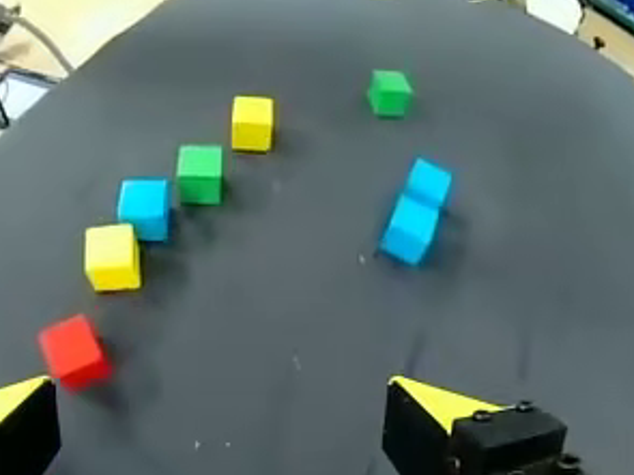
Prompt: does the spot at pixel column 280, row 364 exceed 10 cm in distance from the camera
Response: yes

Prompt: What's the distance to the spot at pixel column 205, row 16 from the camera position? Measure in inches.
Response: 18.3 in

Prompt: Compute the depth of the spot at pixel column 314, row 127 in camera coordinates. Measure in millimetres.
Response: 383 mm

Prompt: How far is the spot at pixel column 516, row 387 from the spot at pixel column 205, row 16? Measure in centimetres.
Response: 47.9 cm

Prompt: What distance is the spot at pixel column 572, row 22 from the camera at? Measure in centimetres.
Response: 201.4 cm

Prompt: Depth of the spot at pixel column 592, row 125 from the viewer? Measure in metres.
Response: 0.473 m

